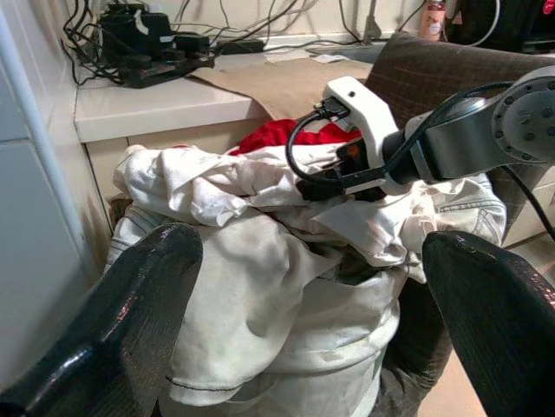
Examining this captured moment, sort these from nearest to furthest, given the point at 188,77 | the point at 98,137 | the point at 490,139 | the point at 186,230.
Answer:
the point at 186,230 → the point at 490,139 → the point at 98,137 → the point at 188,77

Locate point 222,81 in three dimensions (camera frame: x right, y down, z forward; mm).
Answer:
(-119, -259, 723)

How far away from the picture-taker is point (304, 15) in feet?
3.625

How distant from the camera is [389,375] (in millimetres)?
523

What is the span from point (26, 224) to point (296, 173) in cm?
23.6

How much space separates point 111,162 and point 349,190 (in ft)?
1.402

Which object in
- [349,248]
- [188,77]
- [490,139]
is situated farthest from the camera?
[188,77]

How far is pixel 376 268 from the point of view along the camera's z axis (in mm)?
368

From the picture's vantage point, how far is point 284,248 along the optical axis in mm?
299

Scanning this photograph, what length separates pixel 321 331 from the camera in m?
0.347

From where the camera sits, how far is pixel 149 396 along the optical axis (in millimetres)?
74

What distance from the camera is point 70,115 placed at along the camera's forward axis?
1.615ft

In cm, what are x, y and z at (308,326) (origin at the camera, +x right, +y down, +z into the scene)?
(2.7, 11.4, 34.1)

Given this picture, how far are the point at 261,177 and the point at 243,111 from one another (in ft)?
1.087

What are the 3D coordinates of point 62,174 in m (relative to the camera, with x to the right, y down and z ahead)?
(-0.192, -0.029, 0.310)

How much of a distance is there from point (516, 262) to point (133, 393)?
8.0 cm

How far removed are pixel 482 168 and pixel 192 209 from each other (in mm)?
227

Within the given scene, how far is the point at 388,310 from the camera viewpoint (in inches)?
15.73

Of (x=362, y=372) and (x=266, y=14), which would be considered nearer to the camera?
(x=362, y=372)

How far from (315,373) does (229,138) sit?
44.1 centimetres

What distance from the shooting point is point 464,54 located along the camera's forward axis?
1.702 feet

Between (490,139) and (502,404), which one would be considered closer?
(502,404)

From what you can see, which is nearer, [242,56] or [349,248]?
[349,248]
